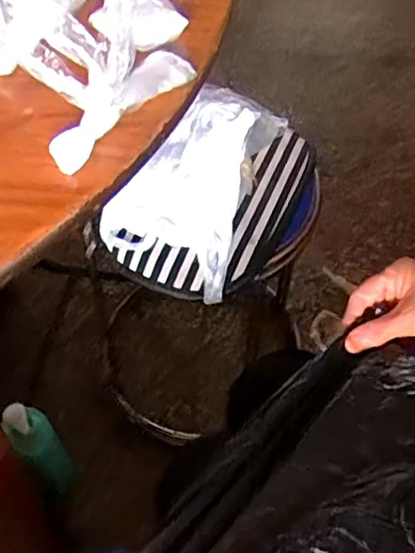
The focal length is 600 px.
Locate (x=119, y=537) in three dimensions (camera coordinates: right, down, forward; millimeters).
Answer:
(-146, 436, 1011)

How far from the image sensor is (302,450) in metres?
0.441

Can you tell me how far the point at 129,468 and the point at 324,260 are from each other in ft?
1.869

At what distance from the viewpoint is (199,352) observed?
1.167m

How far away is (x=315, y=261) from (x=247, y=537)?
2.956 feet

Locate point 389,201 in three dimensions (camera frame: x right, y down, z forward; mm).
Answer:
(402, -166, 1338)

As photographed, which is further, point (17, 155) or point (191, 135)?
point (191, 135)

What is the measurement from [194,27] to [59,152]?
0.162m

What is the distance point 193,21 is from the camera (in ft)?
1.480

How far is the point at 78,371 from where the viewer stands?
1105 mm

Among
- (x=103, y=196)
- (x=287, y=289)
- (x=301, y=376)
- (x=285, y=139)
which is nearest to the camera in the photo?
(x=103, y=196)

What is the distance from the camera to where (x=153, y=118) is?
1.290 feet

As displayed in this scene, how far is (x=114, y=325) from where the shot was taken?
45.39 inches

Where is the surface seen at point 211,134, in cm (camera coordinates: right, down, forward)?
(0.4, -16.0, 68.0)

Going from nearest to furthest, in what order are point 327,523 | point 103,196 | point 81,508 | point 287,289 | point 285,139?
point 103,196 < point 327,523 < point 285,139 < point 81,508 < point 287,289

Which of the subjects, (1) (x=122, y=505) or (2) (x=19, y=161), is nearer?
(2) (x=19, y=161)

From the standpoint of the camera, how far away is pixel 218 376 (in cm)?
115.4

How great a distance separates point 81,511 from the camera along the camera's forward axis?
1016 millimetres

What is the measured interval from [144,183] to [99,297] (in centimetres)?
50.8

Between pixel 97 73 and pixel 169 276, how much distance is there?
0.348 metres

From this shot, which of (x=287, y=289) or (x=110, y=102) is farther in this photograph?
(x=287, y=289)

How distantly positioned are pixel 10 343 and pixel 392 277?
759 millimetres

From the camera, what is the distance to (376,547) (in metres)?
0.405
